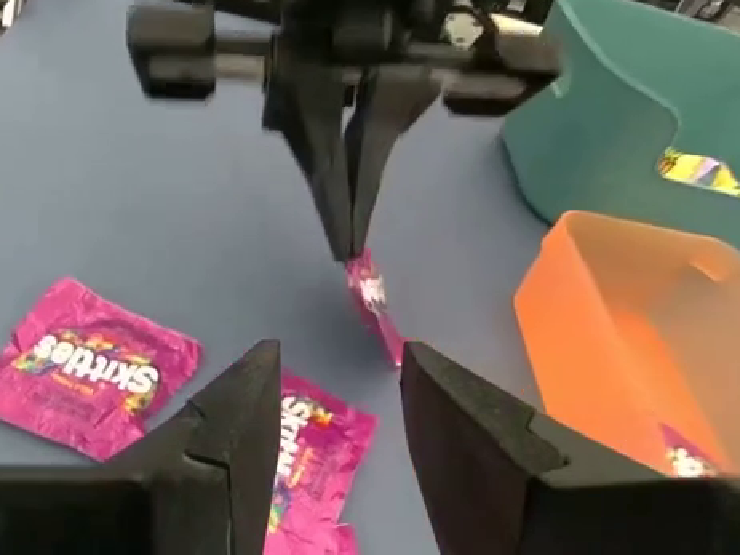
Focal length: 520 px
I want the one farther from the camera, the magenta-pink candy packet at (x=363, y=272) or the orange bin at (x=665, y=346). orange bin
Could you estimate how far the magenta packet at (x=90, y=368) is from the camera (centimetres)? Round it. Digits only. 23
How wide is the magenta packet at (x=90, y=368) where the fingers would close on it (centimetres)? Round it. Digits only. 7
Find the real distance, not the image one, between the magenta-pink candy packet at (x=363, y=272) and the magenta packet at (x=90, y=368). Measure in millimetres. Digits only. 129
